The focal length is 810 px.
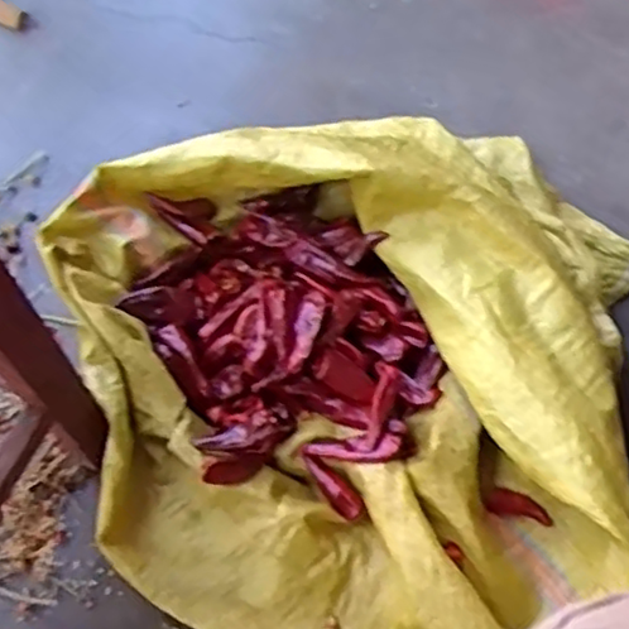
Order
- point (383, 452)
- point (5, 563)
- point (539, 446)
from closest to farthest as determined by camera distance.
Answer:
point (539, 446)
point (383, 452)
point (5, 563)

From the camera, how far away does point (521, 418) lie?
0.748m

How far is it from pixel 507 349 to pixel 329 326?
19.7 cm

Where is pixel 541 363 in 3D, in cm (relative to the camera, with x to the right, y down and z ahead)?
(21.5, 4.6, 75.9)

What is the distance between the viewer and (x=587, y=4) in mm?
1372

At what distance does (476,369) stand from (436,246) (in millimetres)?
144

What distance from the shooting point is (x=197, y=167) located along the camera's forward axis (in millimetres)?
932

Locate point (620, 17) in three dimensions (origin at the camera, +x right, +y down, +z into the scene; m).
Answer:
(0.530, -0.515, 1.343)

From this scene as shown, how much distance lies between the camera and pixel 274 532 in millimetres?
817

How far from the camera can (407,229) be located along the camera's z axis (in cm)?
86.3

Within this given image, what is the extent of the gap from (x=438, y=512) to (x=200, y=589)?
9.79 inches

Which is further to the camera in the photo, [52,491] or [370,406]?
[52,491]

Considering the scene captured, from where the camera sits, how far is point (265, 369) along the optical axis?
86.2 centimetres

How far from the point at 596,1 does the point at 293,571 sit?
1.106 m

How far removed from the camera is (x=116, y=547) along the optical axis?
2.815 ft

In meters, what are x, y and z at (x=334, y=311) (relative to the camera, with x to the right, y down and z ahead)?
(0.021, -0.004, 0.864)

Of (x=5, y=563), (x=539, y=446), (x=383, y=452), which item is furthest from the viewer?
(x=5, y=563)

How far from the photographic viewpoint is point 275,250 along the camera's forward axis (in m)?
0.950

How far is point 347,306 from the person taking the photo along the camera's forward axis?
869 millimetres

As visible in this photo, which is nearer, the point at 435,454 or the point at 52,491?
the point at 435,454

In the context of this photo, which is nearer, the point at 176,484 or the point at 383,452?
the point at 383,452

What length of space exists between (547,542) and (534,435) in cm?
12.9

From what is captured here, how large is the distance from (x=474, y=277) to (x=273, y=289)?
22.0 cm
